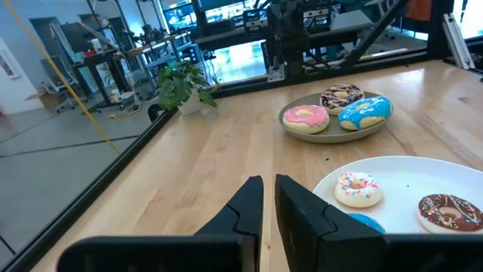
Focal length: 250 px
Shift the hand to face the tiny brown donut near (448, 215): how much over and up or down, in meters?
0.186 m to the right, 0.093 m down.

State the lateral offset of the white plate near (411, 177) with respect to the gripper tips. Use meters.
0.197 m to the right.

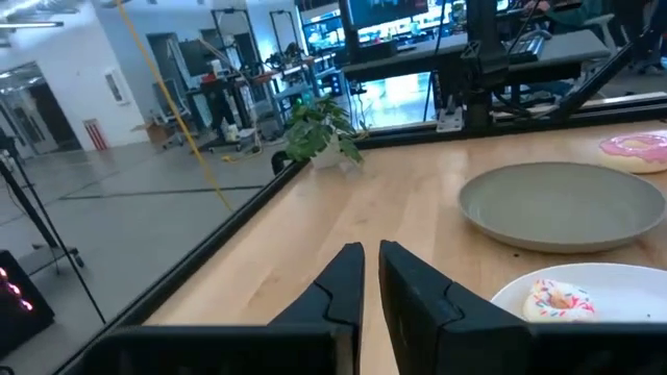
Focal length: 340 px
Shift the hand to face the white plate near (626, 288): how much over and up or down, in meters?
0.230 m to the right, 0.115 m down.

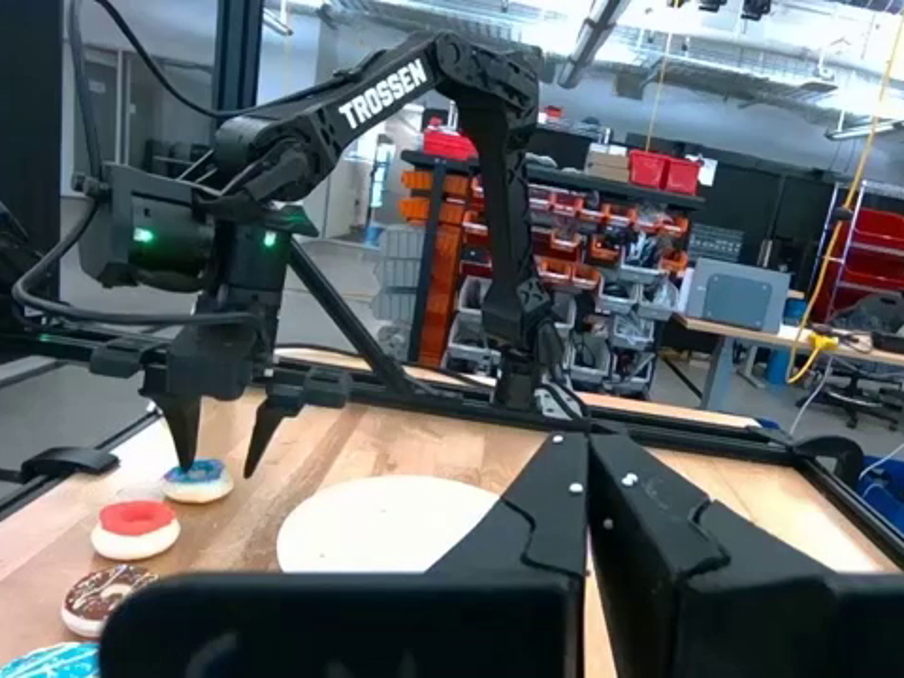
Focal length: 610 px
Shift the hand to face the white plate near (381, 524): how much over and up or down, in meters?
0.118 m to the left, 0.226 m down.

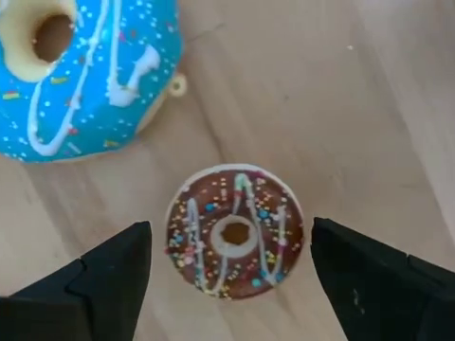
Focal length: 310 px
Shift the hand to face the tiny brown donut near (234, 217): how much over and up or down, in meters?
0.002 m to the right, 0.002 m up.

